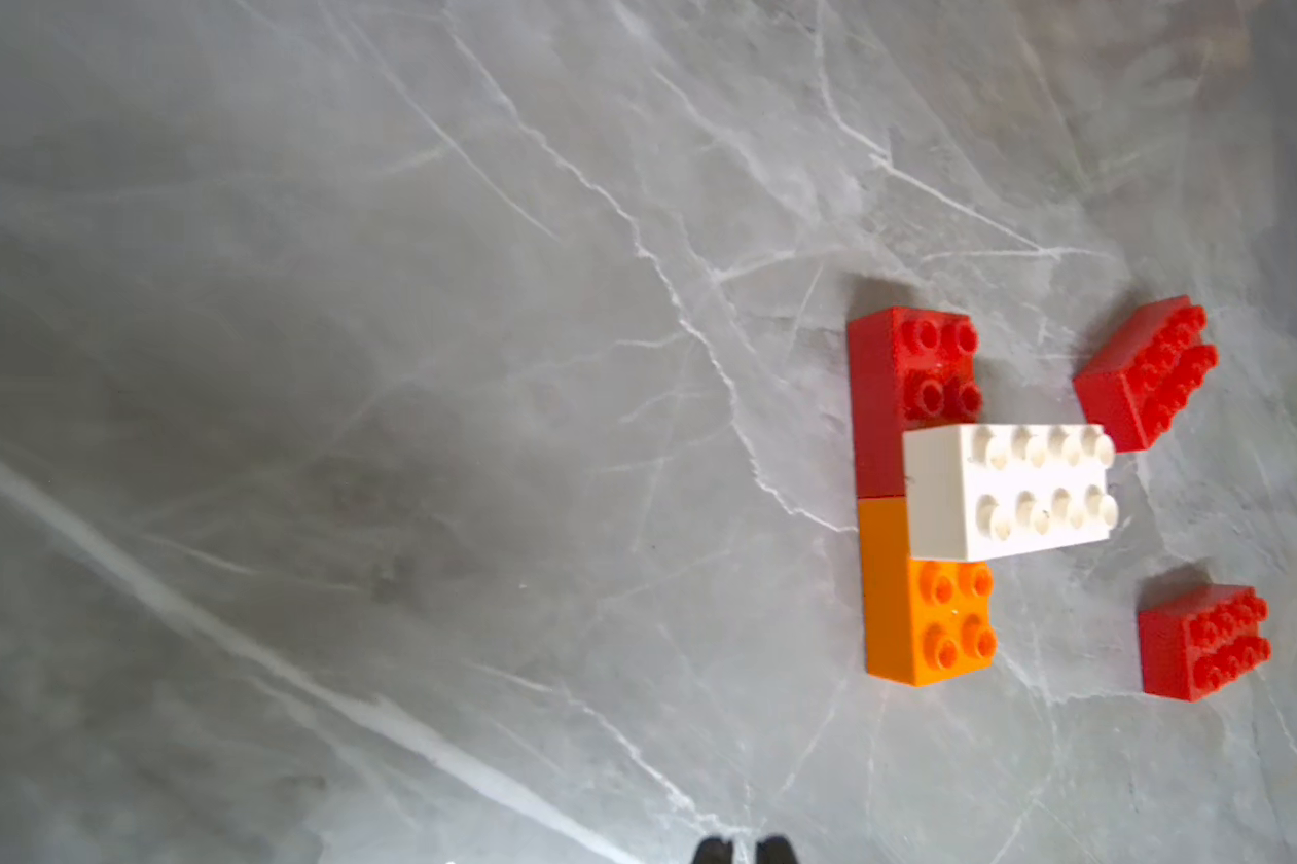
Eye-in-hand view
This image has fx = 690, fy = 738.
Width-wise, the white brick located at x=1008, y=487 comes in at 3.1 cm.
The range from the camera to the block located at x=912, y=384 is 18.6 cm.
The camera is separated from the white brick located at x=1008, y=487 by 17.7 cm.
